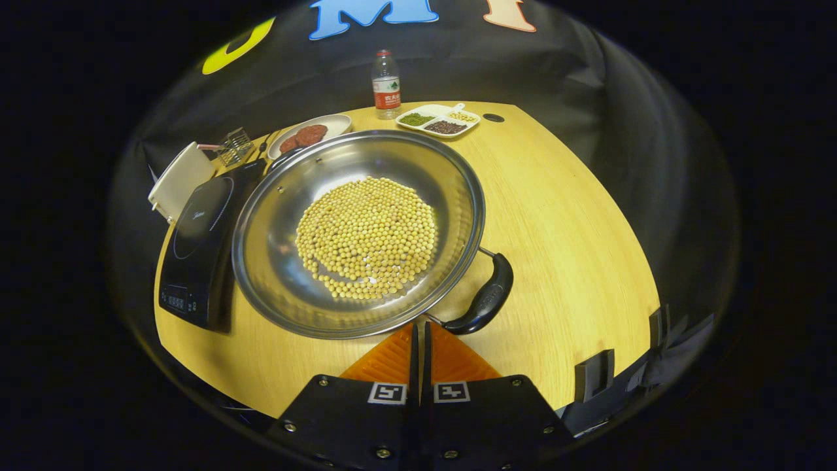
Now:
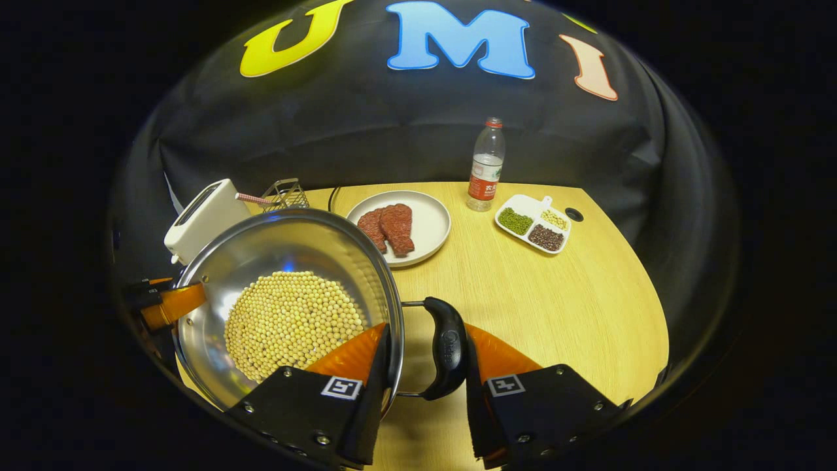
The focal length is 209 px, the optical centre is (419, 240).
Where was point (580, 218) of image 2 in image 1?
[501, 120]
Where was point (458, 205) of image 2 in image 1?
[369, 118]
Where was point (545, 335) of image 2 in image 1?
hidden
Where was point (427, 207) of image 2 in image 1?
[340, 124]
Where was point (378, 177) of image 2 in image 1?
[309, 115]
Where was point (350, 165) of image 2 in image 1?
[286, 110]
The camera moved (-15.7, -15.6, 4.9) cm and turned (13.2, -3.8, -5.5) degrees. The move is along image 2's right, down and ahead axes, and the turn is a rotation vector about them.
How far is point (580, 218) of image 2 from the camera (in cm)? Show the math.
Same point in image 1: (501, 120)
Lens distortion: too large to triangulate
Estimated depth: about 42.4 cm
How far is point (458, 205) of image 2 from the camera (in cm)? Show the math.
Same point in image 1: (369, 118)
Lens distortion: too large to triangulate
Estimated depth: about 47.5 cm
